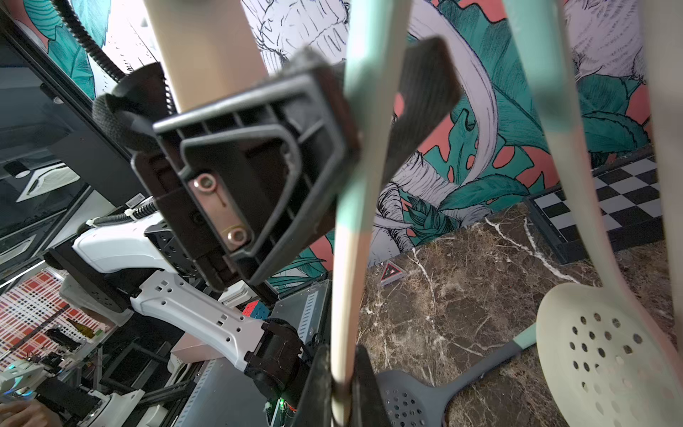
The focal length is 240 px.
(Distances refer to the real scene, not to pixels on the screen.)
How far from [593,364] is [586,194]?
0.15 meters

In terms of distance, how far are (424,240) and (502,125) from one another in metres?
0.29

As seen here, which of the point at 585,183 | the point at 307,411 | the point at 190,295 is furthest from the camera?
the point at 190,295

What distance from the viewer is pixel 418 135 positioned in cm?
6.8

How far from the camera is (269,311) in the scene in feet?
2.44

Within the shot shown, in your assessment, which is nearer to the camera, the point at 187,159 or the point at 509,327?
the point at 187,159

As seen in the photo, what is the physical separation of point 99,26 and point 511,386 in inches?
35.09

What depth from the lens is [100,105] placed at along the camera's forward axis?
0.14 m

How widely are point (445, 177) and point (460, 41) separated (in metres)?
0.23

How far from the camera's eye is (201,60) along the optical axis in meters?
0.10

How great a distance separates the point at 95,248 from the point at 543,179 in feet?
2.51

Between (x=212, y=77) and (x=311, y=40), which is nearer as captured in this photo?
(x=212, y=77)

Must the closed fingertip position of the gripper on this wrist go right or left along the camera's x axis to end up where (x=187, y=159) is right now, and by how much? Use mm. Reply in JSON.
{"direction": "left", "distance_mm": 49}

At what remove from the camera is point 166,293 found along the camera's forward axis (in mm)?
361

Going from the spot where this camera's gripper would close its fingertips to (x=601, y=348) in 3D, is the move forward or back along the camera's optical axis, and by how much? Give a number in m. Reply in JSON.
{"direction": "forward", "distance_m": 0.072}

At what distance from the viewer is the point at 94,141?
60.5 cm

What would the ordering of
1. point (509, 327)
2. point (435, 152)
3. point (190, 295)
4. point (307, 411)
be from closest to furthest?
point (307, 411) < point (509, 327) < point (190, 295) < point (435, 152)

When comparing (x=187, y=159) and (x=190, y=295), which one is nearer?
(x=187, y=159)

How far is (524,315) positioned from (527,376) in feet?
0.25

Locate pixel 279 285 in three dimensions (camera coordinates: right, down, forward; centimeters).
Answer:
(-19.3, 20.1, 78.0)

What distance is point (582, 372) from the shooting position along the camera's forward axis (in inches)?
6.91

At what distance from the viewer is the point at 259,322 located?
15.64 inches

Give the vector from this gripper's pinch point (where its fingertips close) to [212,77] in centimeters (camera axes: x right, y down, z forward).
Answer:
(-5.8, -11.1, 1.3)

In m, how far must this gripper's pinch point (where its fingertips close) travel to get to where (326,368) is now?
0.02

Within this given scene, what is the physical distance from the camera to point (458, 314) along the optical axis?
385 millimetres

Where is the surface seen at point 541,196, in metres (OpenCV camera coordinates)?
(0.349, -0.037, 0.409)

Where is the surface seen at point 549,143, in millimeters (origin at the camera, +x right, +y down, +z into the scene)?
(82, -28, 93)
